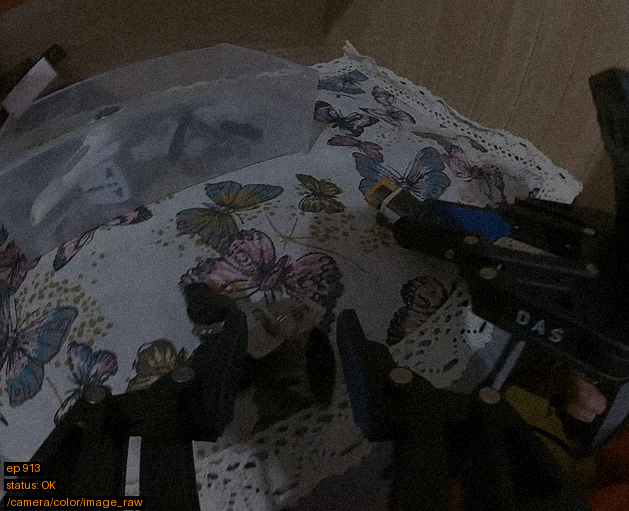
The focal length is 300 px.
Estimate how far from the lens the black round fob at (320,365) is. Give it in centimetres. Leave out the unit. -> 13.1
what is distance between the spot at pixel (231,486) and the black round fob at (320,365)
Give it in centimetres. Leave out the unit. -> 6.9
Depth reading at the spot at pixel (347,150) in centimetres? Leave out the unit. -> 26.5
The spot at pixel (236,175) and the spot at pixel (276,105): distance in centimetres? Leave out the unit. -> 6.3
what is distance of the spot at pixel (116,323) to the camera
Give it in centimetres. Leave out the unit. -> 13.2
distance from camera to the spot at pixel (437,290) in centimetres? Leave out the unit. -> 17.3
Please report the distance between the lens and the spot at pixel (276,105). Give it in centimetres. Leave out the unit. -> 20.5
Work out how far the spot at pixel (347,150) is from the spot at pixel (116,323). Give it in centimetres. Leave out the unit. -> 23.2
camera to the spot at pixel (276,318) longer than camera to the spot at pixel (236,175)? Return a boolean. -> false
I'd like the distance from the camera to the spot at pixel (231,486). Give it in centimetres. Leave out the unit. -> 9.3
